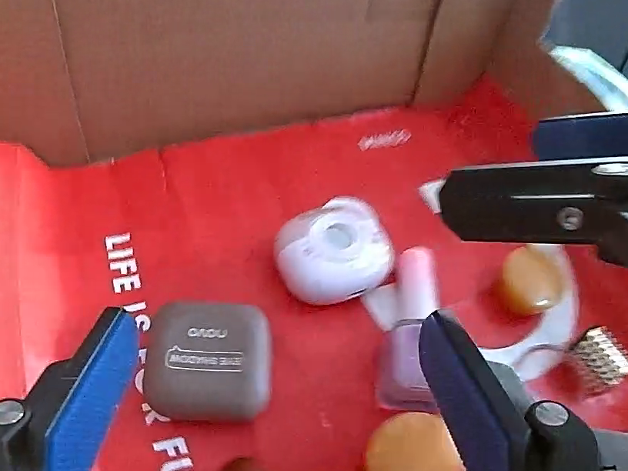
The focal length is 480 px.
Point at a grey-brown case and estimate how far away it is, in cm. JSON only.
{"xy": [213, 373], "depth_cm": 16.9}
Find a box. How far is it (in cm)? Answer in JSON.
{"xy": [219, 41], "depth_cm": 23.4}
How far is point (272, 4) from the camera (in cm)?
22.8
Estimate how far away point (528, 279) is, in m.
0.216
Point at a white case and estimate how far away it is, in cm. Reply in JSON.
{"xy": [332, 250], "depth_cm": 20.7}
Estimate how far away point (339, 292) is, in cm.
20.3
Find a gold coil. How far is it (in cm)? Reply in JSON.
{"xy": [602, 360], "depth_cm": 18.1}
